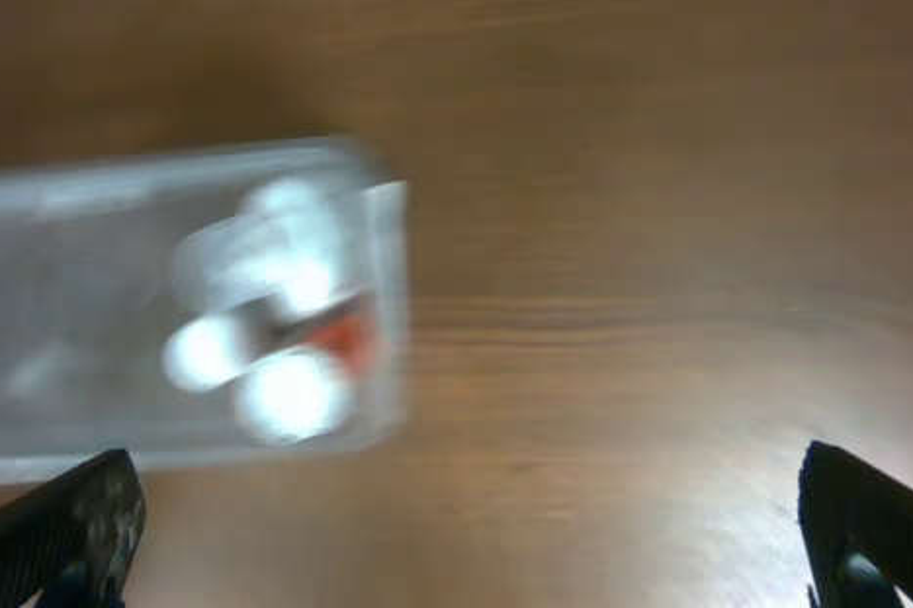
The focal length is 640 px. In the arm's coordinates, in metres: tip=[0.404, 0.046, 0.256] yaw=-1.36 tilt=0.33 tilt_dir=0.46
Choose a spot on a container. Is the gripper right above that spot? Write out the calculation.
Container: at (12, 304)
Where the gripper would land: (489, 263)
Error right in the image ≈ -0.293 m
Error up in the image ≈ -0.031 m
Image right, in the arm's axes = (cos(yaw), sin(yaw)) = (cos(-1.36), sin(-1.36)) = (0.209, -0.978)
Image up, in the arm's axes = (-sin(yaw), cos(yaw)) = (0.978, 0.209)
Move = error right * image right + error up * image up = -0.293 * (0.209, -0.978) + (-0.031) * (0.978, 0.209) = (-0.092, 0.280) m
New position = tip + move = (0.404, 0.046) + (-0.092, 0.280) = (0.312, 0.326) m
Length of the move = sqrt((-0.092)^2 + 0.280^2) = 0.295 m
Lined up (within 0.02 m)? 0.295 >= 0.02, so no
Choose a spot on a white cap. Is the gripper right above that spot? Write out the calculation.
White cap: at (208, 352)
Where the gripper would land: (489, 263)
Error right in the image ≈ -0.113 m
Error up in the image ≈ -0.026 m
Image right, in the arm's axes = (cos(yaw), sin(yaw)) = (cos(-1.36), sin(-1.36)) = (0.209, -0.978)
Image up, in the arm's axes = (-sin(yaw), cos(yaw)) = (0.978, 0.209)
Move = error right * image right + error up * image up = -0.113 * (0.209, -0.978) + (-0.026) * (0.978, 0.209) = (-0.049, 0.105) m
New position = tip + move = (0.404, 0.046) + (-0.049, 0.105) = (0.355, 0.151) m
Length of the move = sqrt((-0.049)^2 + 0.105^2) = 0.116 m
Lined up (within 0.02 m)? 0.116 >= 0.02, so no
